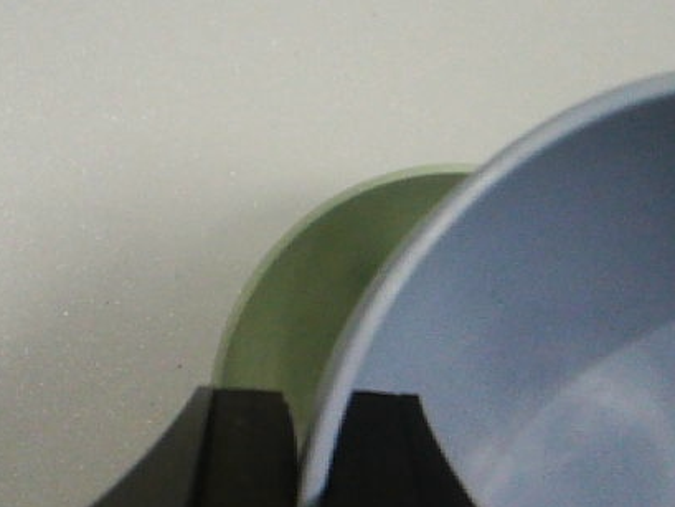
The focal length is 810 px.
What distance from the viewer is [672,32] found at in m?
0.309

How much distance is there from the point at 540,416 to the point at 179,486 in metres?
0.094

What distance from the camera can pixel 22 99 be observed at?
0.861 ft

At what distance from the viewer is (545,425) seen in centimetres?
16.2

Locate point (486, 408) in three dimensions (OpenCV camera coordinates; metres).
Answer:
(0.029, 0.030, 0.157)

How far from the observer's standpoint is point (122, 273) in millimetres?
256

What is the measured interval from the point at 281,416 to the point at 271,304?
0.344 ft

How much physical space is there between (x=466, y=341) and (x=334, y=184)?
134mm

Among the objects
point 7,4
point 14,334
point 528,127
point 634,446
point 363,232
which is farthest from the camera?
point 528,127

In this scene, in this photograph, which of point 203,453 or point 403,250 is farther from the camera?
point 403,250

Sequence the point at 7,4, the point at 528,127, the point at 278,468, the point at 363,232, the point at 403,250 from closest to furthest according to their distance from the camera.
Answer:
the point at 278,468 < the point at 403,250 < the point at 363,232 < the point at 7,4 < the point at 528,127

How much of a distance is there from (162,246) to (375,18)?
0.111m

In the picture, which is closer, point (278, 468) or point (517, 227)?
point (278, 468)

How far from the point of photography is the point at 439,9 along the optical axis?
29.5 centimetres

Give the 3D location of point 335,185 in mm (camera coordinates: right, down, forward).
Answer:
(-1, -23, 274)

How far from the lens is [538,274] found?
0.147m

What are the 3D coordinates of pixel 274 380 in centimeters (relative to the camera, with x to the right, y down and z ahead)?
(-1.7, 3.5, 22.0)

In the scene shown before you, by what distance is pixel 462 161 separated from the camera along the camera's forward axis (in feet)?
0.933

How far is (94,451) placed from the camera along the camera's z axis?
24.5cm

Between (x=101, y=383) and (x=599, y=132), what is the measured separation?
17.7 centimetres

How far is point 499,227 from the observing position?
0.136 metres

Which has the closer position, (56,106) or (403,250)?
(403,250)

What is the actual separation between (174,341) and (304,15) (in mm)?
122
